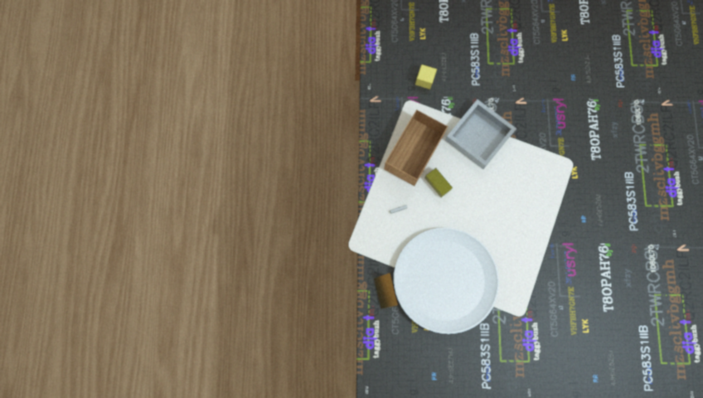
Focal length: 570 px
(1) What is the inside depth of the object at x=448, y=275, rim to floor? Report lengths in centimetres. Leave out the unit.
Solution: 1.6
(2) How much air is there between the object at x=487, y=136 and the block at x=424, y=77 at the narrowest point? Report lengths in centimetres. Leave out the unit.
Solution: 9.7
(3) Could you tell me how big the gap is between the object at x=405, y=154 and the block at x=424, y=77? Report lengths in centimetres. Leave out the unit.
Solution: 7.6
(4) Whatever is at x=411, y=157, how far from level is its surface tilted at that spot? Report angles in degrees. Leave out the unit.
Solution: 0
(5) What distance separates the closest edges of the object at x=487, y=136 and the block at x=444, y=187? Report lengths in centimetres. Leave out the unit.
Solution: 6.7
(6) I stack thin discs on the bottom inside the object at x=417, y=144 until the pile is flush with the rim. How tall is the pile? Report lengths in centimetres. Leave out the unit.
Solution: 5.4
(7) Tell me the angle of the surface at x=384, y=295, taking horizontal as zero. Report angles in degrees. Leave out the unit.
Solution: 60
